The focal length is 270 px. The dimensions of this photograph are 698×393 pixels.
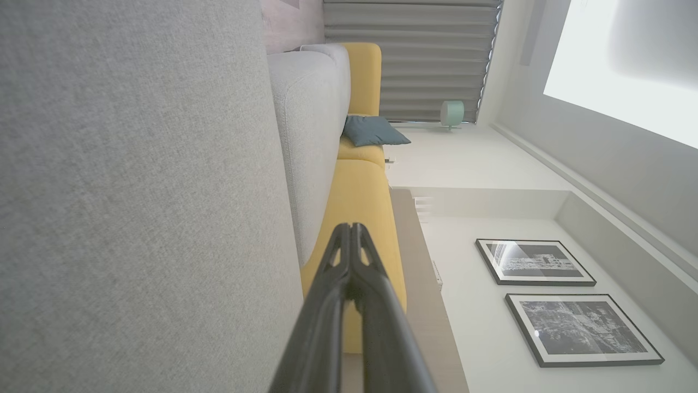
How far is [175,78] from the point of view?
0.573 feet

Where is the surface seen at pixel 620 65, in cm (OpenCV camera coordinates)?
(217.4, -115.0, 200.4)

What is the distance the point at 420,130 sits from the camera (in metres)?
3.417

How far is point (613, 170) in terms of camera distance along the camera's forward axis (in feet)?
6.341

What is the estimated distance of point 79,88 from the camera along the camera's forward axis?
0.115 m

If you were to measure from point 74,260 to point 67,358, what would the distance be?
0.046m

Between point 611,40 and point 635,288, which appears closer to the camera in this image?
point 635,288

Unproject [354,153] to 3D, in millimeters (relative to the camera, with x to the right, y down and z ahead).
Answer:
(40, -380, 1828)

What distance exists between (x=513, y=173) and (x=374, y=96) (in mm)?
1489

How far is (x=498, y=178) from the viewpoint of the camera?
224.6cm

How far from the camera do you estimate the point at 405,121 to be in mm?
3760

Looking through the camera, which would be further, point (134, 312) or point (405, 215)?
point (405, 215)

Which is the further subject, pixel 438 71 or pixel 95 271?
pixel 438 71

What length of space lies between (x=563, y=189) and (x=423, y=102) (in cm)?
211.9

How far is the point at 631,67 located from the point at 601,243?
55.01 inches

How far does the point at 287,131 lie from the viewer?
0.600 metres

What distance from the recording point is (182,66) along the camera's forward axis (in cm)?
18.2

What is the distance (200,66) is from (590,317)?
1967 millimetres

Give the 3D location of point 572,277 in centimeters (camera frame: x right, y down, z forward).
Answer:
(138.6, 42.4, 160.4)

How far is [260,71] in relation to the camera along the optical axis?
336 millimetres

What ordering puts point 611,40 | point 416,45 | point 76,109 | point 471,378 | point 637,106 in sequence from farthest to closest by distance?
point 416,45 > point 611,40 > point 637,106 > point 471,378 > point 76,109

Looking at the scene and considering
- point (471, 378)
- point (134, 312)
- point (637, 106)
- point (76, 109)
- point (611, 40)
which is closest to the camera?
point (76, 109)

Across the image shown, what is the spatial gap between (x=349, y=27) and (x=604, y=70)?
260.4 centimetres
